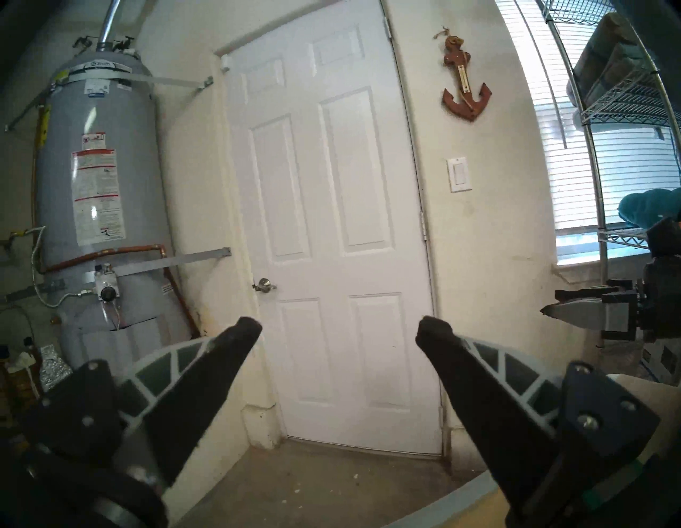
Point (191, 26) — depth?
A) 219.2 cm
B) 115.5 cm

B

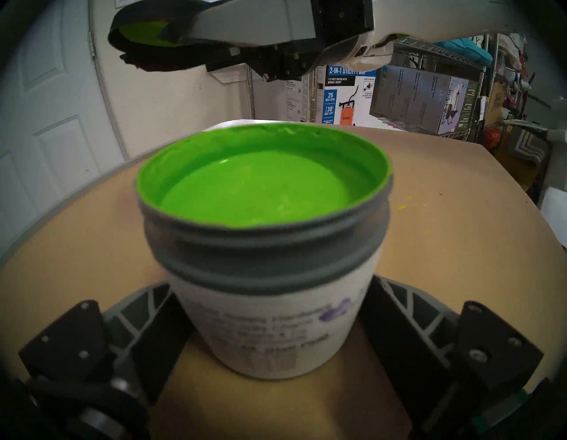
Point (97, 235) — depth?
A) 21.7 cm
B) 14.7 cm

B

